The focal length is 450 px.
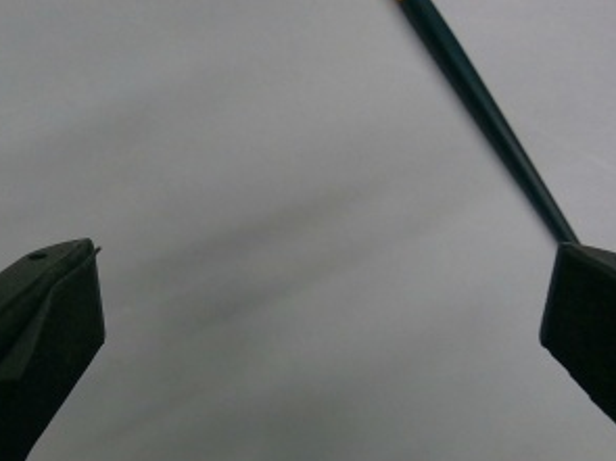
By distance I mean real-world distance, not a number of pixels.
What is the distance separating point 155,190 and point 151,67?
0.036 m

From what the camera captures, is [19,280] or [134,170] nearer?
[19,280]

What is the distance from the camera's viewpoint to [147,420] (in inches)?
5.22

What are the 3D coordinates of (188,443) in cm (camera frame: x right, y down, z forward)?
(-3.6, 6.5, 13.5)

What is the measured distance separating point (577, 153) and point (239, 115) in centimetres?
11.6

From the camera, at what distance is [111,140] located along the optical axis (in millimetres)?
129

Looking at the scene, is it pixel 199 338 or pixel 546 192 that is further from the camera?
pixel 546 192

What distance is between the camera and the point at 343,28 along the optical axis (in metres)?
0.142

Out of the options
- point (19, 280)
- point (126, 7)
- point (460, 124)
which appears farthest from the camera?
point (460, 124)

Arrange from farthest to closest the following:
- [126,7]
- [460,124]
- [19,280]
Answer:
[460,124]
[126,7]
[19,280]

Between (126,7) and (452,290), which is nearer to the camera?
(126,7)

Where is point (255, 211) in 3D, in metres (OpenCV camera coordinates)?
(-0.016, -0.006, 0.138)

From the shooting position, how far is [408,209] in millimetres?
149

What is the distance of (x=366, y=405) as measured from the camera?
0.148 m

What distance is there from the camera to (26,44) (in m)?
0.123

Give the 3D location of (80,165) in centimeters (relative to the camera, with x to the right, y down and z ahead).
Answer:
(-6.6, -1.9, 12.7)

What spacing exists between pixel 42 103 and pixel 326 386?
121 mm

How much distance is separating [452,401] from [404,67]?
0.111m

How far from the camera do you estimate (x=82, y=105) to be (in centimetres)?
12.7

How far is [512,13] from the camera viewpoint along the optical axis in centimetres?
15.4

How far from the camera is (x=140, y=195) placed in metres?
0.131

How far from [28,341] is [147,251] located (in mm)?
70

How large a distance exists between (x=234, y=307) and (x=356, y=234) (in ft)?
0.146
